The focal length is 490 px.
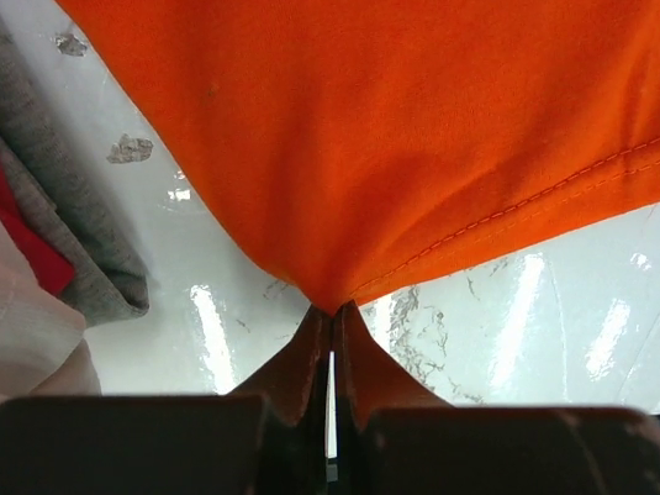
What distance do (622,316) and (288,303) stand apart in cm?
12.1

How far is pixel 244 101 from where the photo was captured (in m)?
0.111

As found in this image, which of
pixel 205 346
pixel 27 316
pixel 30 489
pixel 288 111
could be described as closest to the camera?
pixel 30 489

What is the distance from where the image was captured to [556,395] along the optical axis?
19.4cm

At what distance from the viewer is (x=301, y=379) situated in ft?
0.279

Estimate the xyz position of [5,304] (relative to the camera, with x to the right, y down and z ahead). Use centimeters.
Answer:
(-6.0, 1.1, 9.0)

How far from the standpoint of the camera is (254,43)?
4.12 inches

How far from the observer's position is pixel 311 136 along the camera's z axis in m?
0.117

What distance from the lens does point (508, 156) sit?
128 millimetres

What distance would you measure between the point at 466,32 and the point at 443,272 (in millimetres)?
67

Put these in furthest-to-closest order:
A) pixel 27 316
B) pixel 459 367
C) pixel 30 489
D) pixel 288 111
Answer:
pixel 459 367 > pixel 288 111 > pixel 27 316 > pixel 30 489

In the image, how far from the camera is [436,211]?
0.438 ft

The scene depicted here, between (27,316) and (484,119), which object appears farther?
(484,119)

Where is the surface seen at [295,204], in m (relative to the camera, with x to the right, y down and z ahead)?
(-0.009, -0.011, 0.125)

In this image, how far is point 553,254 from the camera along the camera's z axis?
5.91 inches

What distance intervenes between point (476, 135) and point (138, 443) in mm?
112

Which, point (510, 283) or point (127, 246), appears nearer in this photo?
point (127, 246)

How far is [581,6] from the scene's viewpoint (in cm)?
10.9

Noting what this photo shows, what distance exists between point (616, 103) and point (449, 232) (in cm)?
5.4

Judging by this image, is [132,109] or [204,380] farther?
[204,380]

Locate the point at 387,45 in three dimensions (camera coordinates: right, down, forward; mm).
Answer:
(13, -46, 109)

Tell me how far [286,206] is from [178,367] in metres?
0.070

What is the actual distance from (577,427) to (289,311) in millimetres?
121
